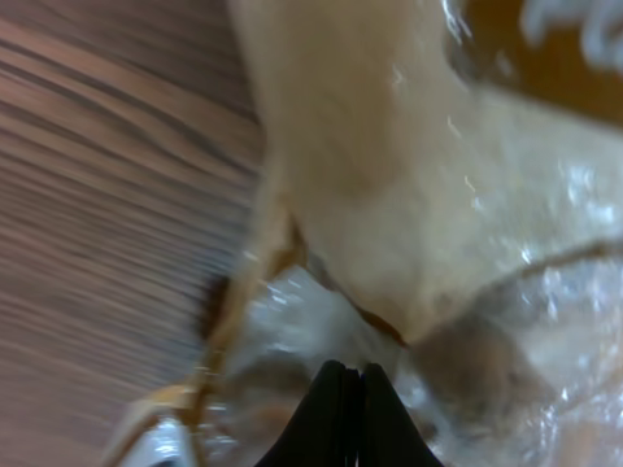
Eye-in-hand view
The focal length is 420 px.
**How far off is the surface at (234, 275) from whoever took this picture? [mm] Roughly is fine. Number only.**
120

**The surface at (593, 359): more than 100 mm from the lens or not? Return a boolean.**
False

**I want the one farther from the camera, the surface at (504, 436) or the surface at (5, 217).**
surface at (5, 217)

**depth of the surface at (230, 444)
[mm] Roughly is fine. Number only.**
106

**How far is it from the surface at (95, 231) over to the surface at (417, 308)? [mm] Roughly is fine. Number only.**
92

